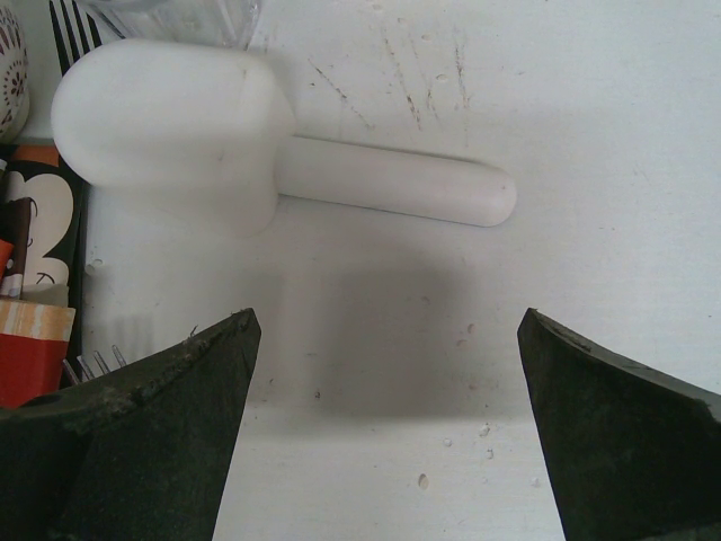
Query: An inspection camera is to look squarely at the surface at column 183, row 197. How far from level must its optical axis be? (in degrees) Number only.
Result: 8
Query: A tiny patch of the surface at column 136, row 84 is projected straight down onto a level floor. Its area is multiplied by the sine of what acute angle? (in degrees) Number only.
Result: 89
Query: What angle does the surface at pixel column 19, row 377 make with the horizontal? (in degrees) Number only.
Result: 5
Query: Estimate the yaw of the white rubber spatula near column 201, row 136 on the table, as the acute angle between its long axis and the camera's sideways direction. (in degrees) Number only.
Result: 12
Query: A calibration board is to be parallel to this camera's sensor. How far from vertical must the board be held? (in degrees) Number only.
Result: 75
